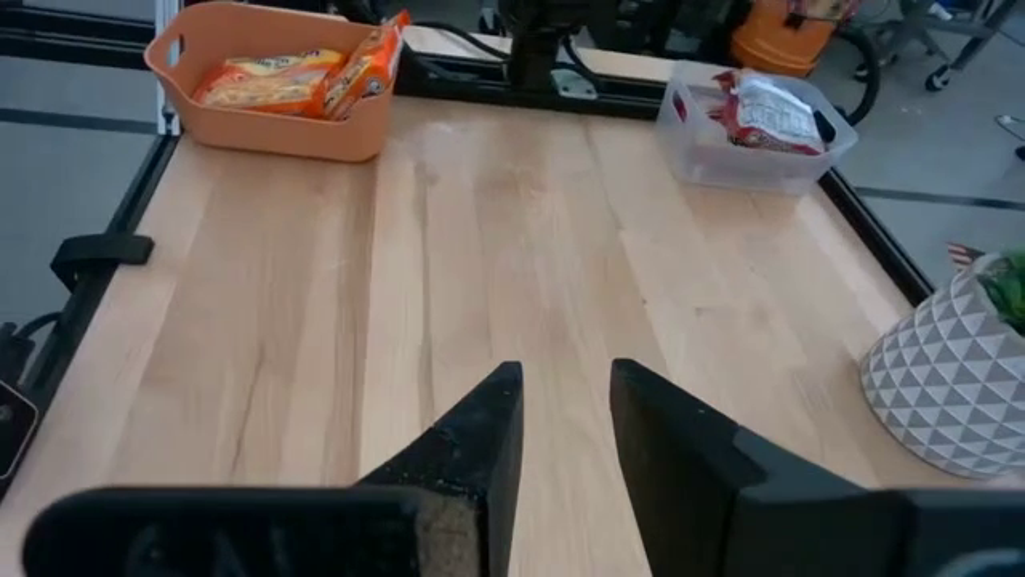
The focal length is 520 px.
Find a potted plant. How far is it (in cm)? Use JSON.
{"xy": [945, 366], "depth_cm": 36.3}
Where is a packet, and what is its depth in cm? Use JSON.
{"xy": [276, 85], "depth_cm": 47.3}
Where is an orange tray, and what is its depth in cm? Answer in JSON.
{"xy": [218, 31], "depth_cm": 50.0}
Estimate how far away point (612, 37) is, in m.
2.67
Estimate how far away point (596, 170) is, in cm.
57.3
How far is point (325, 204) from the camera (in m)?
0.46
